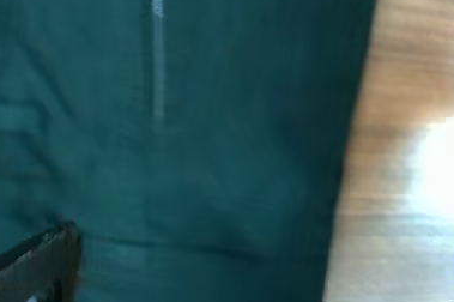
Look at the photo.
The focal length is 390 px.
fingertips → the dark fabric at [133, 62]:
16.3 cm
